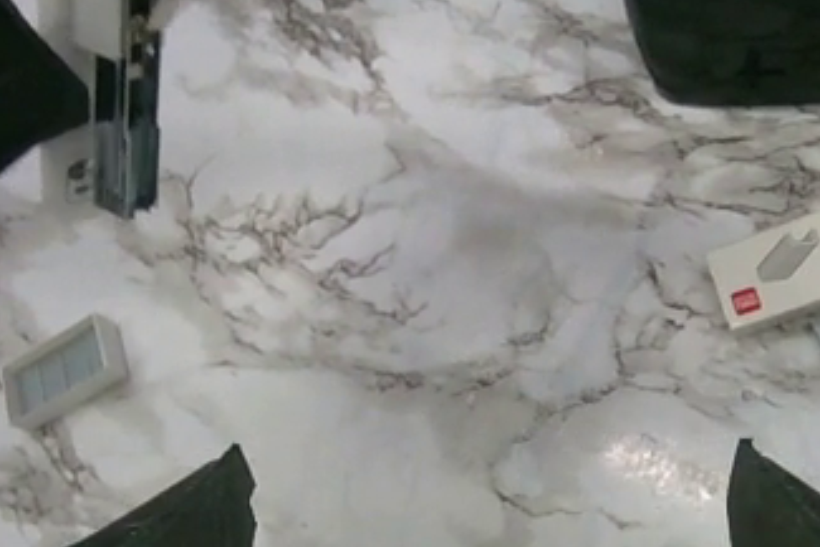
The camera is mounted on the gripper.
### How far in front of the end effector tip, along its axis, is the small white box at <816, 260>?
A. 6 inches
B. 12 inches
A

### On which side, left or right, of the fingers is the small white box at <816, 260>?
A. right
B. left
A

